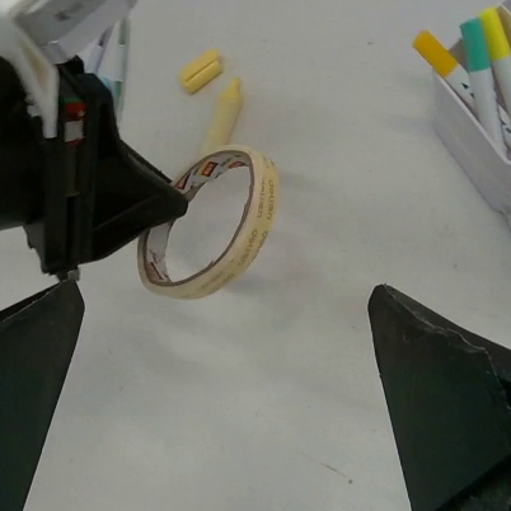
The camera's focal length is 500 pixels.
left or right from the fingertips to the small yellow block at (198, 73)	Left
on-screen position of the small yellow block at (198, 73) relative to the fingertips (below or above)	Above
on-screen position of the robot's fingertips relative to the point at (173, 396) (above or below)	Above
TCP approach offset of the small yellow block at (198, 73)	331 millimetres
